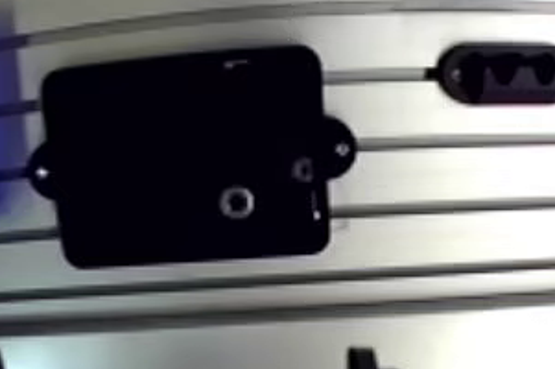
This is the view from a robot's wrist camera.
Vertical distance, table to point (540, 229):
0.00 m
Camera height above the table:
0.51 m
